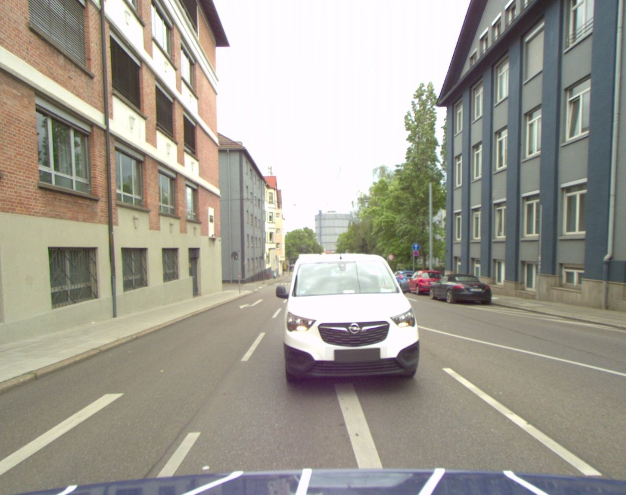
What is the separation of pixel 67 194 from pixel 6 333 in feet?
13.1

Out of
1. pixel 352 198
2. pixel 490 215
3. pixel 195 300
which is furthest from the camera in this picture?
pixel 352 198

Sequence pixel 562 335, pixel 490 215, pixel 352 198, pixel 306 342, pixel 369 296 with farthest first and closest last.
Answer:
pixel 352 198
pixel 490 215
pixel 562 335
pixel 369 296
pixel 306 342

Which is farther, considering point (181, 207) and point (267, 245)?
point (267, 245)

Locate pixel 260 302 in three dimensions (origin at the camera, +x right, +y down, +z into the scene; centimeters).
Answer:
(-278, 292, 2032)

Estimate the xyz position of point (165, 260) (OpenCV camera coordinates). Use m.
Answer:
(-6.82, 0.61, 17.91)

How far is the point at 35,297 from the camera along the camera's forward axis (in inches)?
358

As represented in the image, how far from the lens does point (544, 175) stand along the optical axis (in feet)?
57.4

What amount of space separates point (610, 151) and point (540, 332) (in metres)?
7.83

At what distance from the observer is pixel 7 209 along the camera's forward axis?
27.9ft

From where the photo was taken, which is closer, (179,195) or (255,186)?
(179,195)

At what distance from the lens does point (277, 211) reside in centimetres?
7828

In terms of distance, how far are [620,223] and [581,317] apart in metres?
3.54

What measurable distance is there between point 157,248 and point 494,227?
17.9 metres

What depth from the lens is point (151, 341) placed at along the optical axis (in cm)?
990

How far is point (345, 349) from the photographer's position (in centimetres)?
450

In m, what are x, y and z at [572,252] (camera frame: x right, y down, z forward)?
(10.32, 0.22, 15.83)

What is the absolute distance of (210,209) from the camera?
26.0m

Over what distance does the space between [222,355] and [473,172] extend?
73.6ft

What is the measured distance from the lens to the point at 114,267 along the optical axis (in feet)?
42.0

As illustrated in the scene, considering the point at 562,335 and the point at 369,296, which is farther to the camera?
the point at 562,335

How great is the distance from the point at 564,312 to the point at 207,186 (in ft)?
67.3

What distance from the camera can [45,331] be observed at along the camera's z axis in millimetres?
9344
